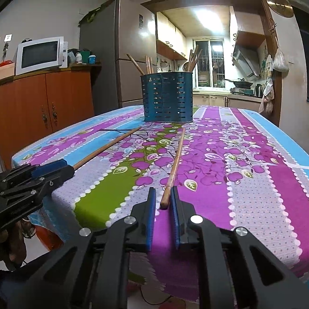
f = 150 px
what is distance between the point at (210, 82) and the point at (233, 181)
a. 3.774m b. 6.130m c. 2.323m
a. 3.774m
the depth at the blue slotted holder at (167, 97)?
a. 0.364m b. 0.182m c. 0.091m
a. 0.364m
Which is further off, the point at (60, 198) or the point at (52, 129)?
a. the point at (52, 129) b. the point at (60, 198)
a. the point at (52, 129)
Can you tell how far the point at (116, 101) is from the camera?
a. 0.496m b. 2.304m c. 1.069m d. 4.968m
c. 1.069m
Compute the depth of the point at (210, 82) in camera coordinates.
a. 5.745m b. 3.162m
b. 3.162m
